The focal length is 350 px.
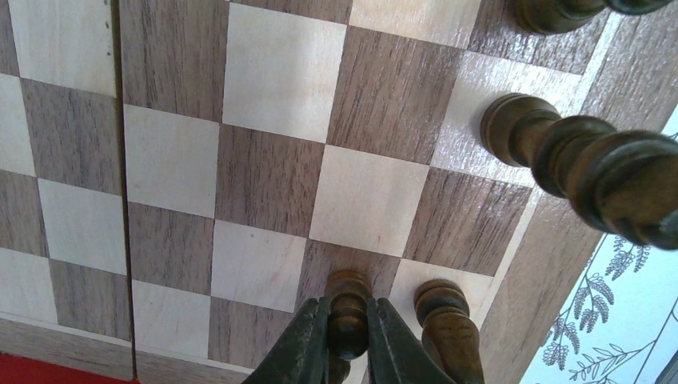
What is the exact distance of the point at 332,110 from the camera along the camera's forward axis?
9.3 centimetres

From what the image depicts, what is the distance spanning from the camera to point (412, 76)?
0.088 meters

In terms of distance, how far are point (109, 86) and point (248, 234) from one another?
2.24 inches

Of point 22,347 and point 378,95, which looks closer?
point 378,95

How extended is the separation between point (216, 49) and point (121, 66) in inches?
1.09

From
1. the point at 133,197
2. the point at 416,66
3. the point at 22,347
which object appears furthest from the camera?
the point at 22,347

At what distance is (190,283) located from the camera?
11.9 centimetres

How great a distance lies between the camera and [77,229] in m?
0.114

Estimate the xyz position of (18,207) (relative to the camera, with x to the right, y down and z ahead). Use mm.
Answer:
(-107, 6, 114)

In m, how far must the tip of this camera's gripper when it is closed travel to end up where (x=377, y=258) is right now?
0.022

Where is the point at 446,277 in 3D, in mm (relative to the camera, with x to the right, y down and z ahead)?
(34, 27, 110)

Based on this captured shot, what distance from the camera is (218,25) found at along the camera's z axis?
8.7 cm

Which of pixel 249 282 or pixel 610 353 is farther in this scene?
pixel 610 353

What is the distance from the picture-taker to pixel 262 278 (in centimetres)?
11.5

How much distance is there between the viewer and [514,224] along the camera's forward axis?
101 mm

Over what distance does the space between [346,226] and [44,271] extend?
0.111 metres

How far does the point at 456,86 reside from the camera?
0.290ft

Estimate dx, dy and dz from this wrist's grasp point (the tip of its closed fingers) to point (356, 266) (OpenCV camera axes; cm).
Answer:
(0.3, -1.0, 1.6)

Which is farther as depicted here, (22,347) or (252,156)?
(22,347)

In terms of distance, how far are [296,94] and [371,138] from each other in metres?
0.023

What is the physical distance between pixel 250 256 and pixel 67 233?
6.3cm

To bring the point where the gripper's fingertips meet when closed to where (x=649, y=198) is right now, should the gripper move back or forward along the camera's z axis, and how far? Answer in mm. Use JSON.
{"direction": "back", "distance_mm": 52}

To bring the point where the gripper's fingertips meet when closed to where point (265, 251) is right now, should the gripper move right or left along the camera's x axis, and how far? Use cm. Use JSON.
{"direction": "left", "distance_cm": 2.6}

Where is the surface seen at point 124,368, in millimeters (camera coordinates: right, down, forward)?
(-87, 71, 138)

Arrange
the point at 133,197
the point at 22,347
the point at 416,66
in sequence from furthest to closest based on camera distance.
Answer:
the point at 22,347
the point at 133,197
the point at 416,66

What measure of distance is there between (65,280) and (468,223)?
0.140m

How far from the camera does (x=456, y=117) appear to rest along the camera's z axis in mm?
91
